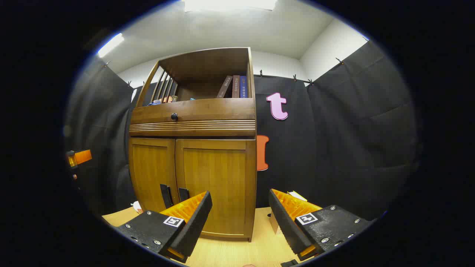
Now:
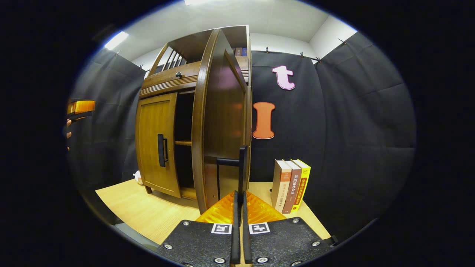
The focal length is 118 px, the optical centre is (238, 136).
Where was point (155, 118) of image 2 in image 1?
[152, 163]
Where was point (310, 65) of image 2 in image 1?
[302, 89]
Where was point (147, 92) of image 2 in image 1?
[139, 130]
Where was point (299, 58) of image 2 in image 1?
[292, 82]
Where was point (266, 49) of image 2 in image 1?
[260, 72]
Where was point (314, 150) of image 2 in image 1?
[306, 176]
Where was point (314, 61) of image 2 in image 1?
[306, 84]
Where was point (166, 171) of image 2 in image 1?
hidden
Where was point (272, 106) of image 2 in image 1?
[266, 138]
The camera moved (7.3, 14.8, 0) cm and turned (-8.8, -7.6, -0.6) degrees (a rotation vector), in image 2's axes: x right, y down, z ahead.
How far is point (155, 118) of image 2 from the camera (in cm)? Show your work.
Match in image 1: (152, 163)
Lens distortion: too large to triangulate
Estimated depth ≈ 42.1 cm
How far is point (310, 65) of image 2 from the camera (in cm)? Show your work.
Match in image 1: (302, 89)
Lens distortion: too large to triangulate
Estimated depth ≈ 83.4 cm
